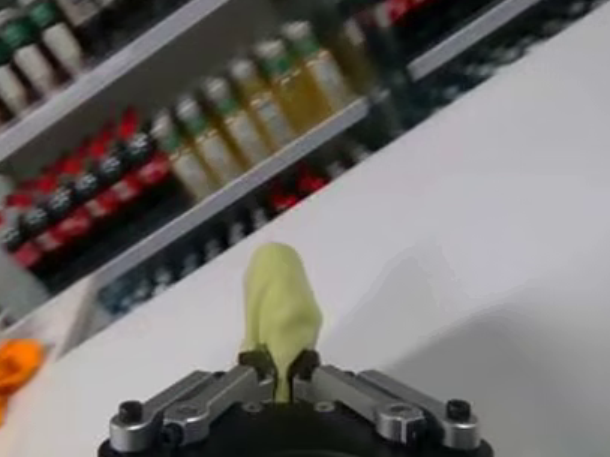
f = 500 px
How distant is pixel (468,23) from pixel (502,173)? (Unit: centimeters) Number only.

77.2

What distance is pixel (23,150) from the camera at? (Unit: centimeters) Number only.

128.5

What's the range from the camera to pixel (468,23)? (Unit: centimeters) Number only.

109.6

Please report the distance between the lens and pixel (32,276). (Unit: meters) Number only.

1.094

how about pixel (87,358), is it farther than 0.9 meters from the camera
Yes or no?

no

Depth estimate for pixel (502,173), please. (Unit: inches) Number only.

17.7

